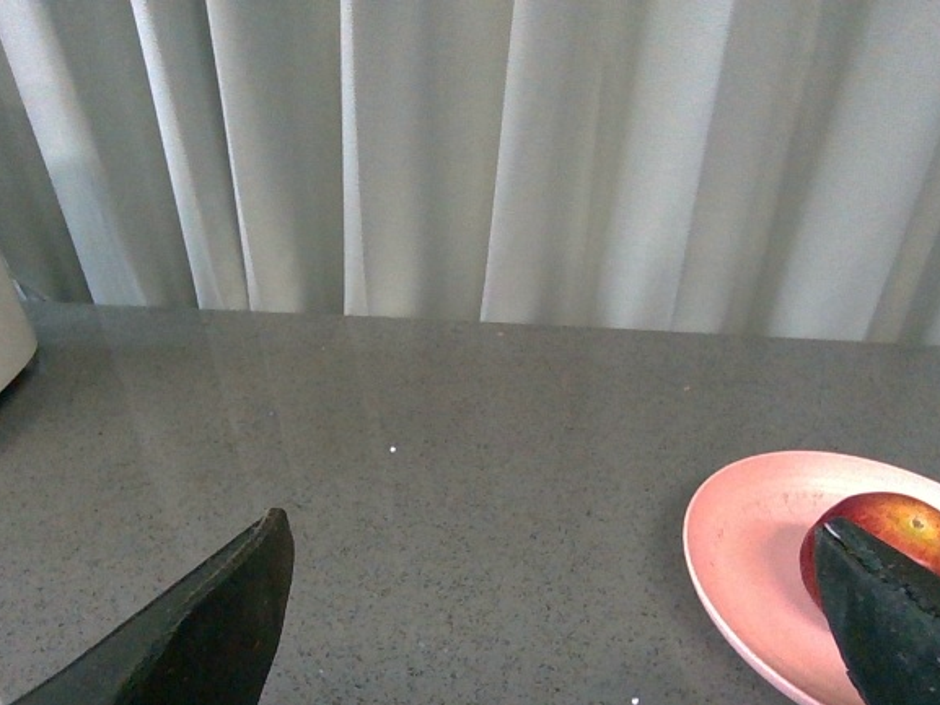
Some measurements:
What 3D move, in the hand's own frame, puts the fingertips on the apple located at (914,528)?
Right by 21.8 cm, down by 16.0 cm, forward by 18.4 cm.

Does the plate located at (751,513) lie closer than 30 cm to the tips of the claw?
No.

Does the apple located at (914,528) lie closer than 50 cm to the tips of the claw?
Yes.

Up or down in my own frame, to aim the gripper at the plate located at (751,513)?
Down.

